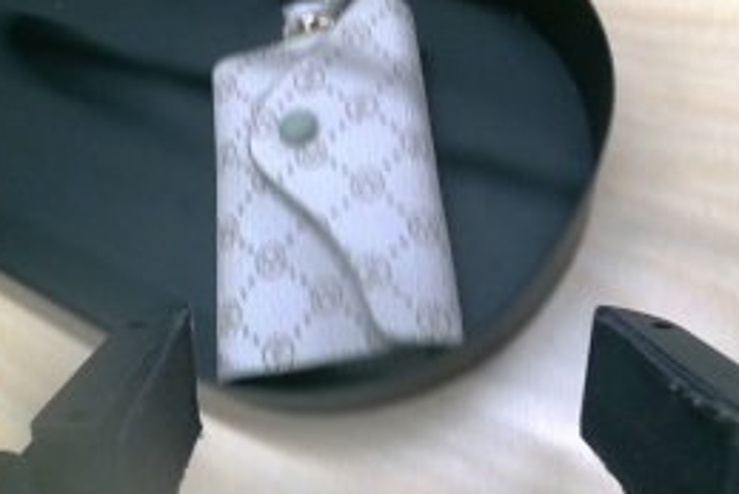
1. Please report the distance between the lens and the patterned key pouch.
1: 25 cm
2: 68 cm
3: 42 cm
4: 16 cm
4
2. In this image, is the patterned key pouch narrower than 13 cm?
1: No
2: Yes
2
